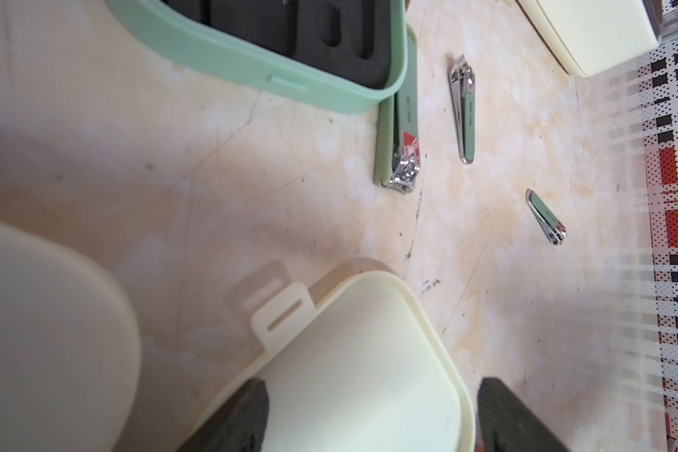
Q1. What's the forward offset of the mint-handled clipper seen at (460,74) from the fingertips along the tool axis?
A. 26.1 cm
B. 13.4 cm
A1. B

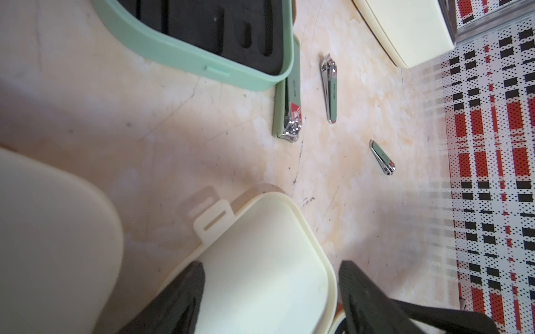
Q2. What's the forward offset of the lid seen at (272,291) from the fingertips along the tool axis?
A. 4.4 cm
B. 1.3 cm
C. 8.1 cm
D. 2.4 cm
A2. B

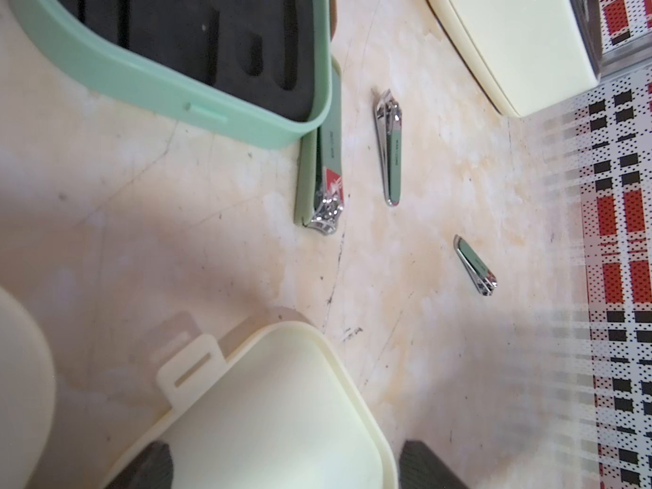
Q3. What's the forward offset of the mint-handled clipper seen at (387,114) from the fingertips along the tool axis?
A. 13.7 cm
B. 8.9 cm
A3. A

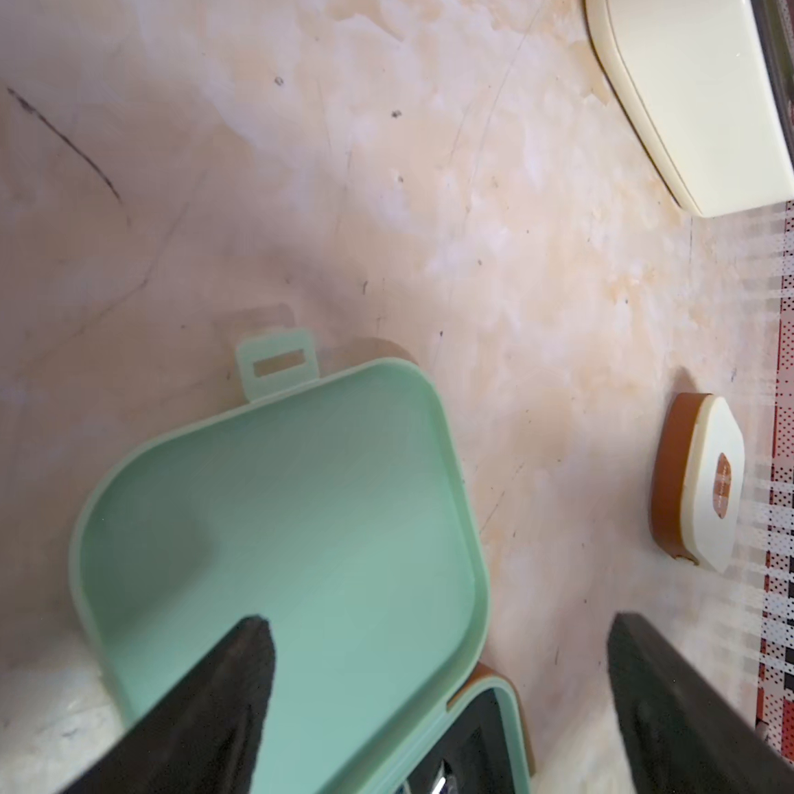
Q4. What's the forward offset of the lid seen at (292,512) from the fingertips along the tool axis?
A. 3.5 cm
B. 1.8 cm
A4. A

